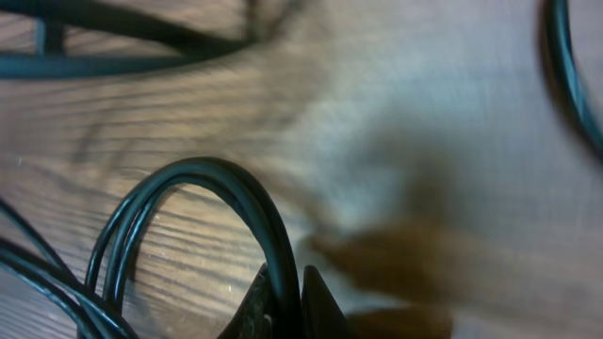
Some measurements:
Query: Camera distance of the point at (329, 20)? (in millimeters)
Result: The depth is 110 mm.
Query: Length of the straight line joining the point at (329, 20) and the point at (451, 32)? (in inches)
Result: Looks like 1.6 in.
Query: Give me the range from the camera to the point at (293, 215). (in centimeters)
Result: It's about 11.6 cm away.
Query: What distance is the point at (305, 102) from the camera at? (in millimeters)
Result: The depth is 113 mm.
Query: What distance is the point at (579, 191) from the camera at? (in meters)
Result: It's roughly 0.087 m from the lens.
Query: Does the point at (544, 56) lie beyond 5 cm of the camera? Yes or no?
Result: Yes
